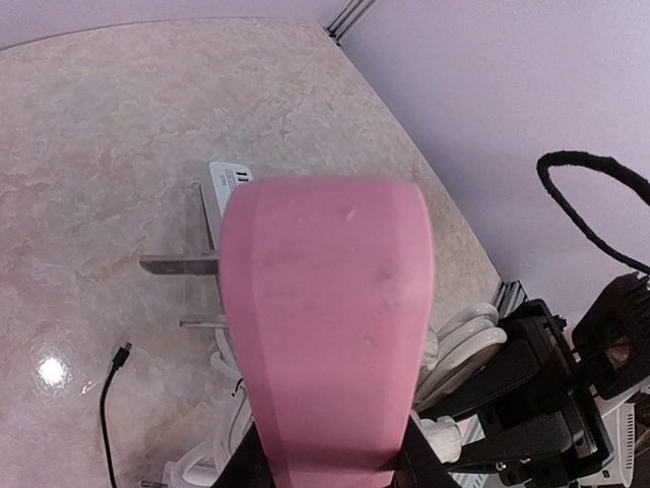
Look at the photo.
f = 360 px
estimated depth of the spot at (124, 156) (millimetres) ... 329
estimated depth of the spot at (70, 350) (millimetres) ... 235
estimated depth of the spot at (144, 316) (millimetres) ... 287
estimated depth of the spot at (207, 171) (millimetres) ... 369
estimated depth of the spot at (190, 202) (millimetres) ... 359
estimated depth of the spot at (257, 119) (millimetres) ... 467
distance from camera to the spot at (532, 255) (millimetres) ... 707
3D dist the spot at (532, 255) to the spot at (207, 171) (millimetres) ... 684
